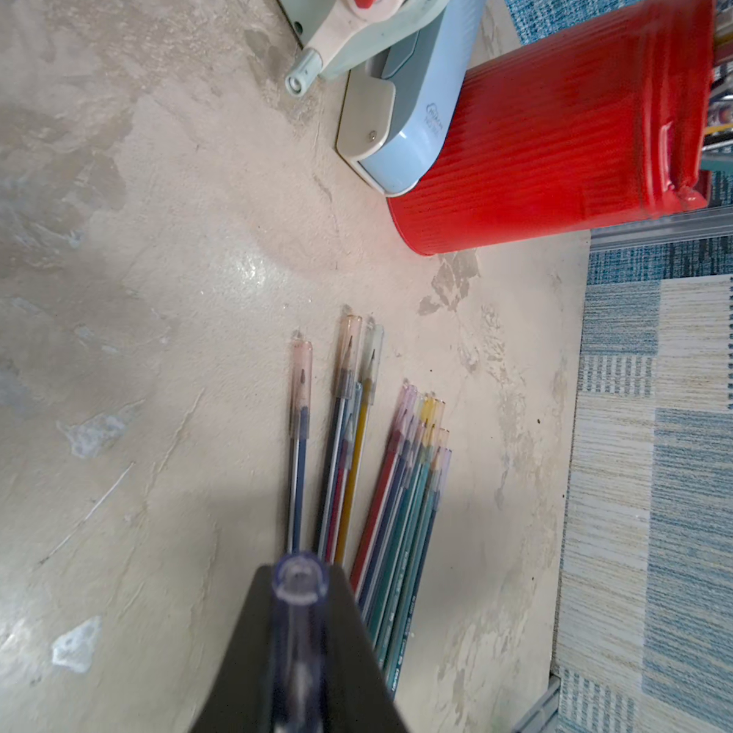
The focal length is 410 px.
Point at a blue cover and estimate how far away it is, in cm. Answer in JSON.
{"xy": [425, 67], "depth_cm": 20.6}
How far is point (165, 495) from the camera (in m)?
0.164
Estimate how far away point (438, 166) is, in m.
0.243
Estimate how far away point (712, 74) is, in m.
0.163
